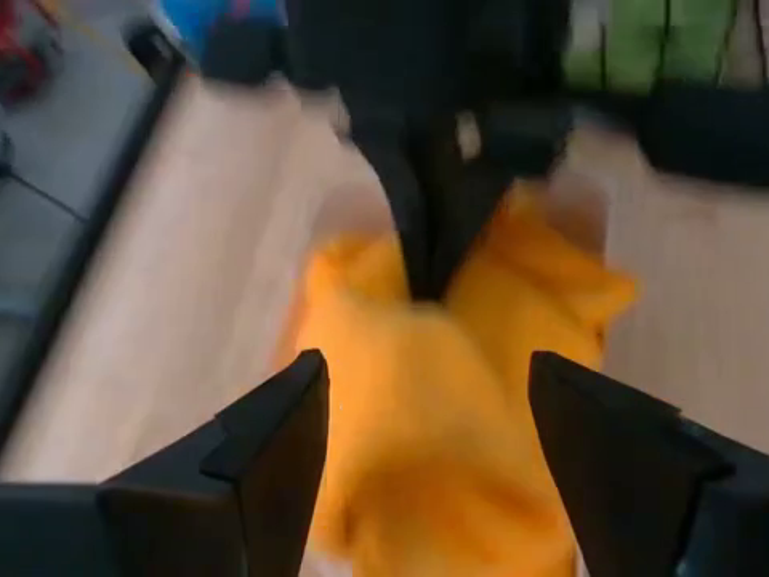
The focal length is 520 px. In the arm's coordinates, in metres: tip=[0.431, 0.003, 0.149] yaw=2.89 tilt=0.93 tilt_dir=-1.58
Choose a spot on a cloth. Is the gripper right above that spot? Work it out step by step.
Cloth: at (439, 505)
Spot straight below the gripper: (477, 453)
Offset right in the image ≈ -0.015 m
Offset up in the image ≈ -0.013 m
Image right, in the arm's axes = (cos(yaw), sin(yaw)) = (cos(2.89), sin(2.89)) = (-0.969, 0.249)
Image up, in the arm's axes = (-sin(yaw), cos(yaw)) = (-0.249, -0.969)
Move = offset right · image right + offset up · image up = -0.015 · (-0.969, 0.249) + (-0.013) · (-0.249, -0.969) = (0.018, 0.009) m
Goal = tip + move = (0.431, 0.003) + (0.018, 0.009) = (0.449, 0.012) m
Distance to move = √(0.018² + 0.009²) = 0.02012 m
Lined up (within 0.02 m)? 0.02012 ≥ 0.02, so no
